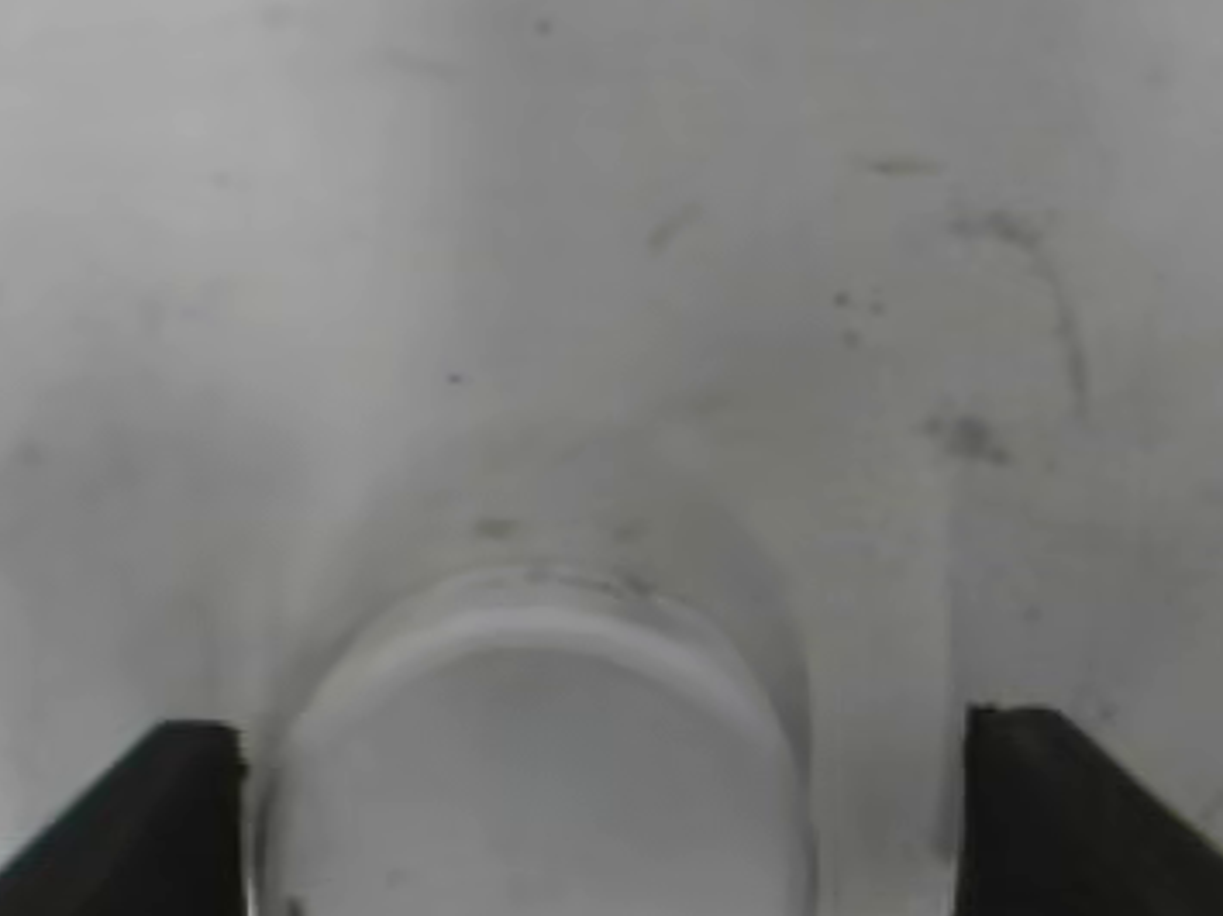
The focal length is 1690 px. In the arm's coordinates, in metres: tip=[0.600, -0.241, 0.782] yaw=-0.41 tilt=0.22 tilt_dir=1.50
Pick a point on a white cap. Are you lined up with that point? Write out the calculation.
White cap: pixel (535, 845)
Going straight down, the gripper lands at: (605, 839)
Gap right in the image ≈ -0.003 m
Gap up in the image ≈ 0.003 m
Image right, in the arm's axes = (cos(yaw), sin(yaw)) = (cos(-0.41), sin(-0.41)) = (0.917, -0.399)
Image up, in the arm's axes = (-sin(yaw), cos(yaw)) = (0.399, 0.917)
Move = gap right · image right + gap up · image up = -0.003 · (0.917, -0.399) + 0.003 · (0.399, 0.917) = (-0.002, 0.004) m
Target = tip + move = (0.600, -0.241) + (-0.002, 0.004) = (0.598, -0.237) m
Distance to move = √((-0.002)² + 0.004²) = 0.004 m
Lined up (within 0.02 m)? 0.004 < 0.02, so yes
